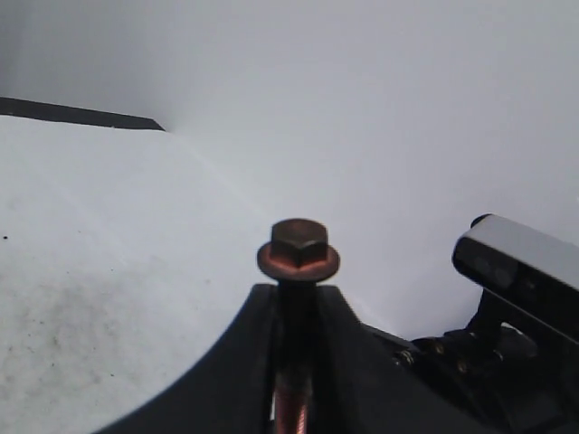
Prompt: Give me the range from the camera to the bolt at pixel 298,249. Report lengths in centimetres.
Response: about 10.3 cm

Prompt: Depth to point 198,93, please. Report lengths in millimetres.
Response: about 891 mm

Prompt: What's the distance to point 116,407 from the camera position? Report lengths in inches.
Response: about 13.7 in

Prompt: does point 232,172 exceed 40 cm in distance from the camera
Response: yes

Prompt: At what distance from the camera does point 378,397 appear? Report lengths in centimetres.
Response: about 6.8 cm

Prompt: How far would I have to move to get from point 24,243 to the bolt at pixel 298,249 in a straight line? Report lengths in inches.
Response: about 16.4 in

